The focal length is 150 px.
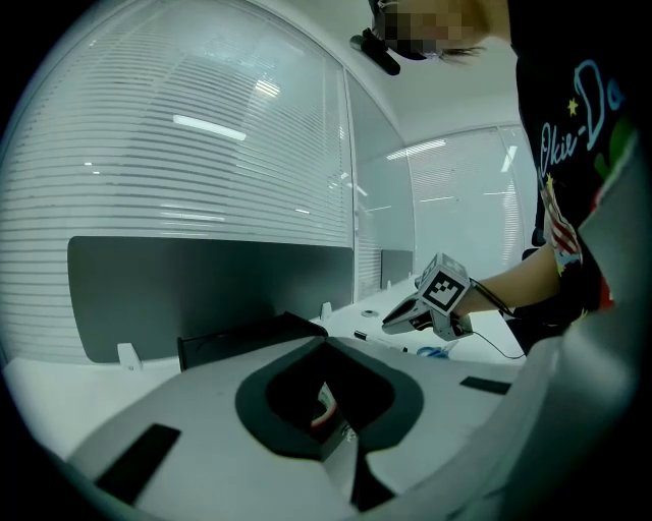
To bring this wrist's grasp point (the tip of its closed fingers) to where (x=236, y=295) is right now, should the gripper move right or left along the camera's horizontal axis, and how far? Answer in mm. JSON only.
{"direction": "left", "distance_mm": 197}

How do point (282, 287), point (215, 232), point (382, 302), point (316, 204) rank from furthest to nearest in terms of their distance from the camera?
point (382, 302) > point (316, 204) > point (282, 287) > point (215, 232)

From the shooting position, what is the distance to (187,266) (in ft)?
0.78

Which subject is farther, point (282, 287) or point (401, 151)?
point (401, 151)

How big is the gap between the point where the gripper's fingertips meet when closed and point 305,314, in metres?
0.37

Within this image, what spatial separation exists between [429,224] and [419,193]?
38.1 cm

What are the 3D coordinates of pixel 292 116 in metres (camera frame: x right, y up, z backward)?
(-0.111, 0.524, -0.441)

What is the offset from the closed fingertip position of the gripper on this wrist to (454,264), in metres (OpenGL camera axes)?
(0.220, 0.043, -0.108)

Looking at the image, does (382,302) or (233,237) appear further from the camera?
(382,302)

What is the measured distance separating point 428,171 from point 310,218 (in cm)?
178.5

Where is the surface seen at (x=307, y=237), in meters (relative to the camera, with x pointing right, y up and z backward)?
(-0.053, 0.069, -0.505)

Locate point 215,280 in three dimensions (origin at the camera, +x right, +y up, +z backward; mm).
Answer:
(-219, -45, -275)

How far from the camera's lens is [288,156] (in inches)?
17.37

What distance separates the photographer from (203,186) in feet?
0.93

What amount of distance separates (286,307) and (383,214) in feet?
2.74

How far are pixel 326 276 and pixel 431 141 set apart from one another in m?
2.12

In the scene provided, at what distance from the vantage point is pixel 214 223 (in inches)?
12.12

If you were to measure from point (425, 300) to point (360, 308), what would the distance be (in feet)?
1.33

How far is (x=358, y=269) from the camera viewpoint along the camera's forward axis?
2.289 feet

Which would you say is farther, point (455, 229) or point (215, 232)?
point (455, 229)

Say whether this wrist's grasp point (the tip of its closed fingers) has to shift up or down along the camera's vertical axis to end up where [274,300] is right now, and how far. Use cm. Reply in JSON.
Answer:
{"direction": "down", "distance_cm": 5.5}

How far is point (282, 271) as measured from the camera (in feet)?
1.28

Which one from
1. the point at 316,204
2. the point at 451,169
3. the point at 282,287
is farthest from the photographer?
the point at 451,169

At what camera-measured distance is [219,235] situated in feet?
1.04

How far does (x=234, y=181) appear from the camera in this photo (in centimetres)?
33.4

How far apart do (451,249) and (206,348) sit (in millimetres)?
1916

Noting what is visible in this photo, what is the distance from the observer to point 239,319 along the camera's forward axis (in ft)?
1.02
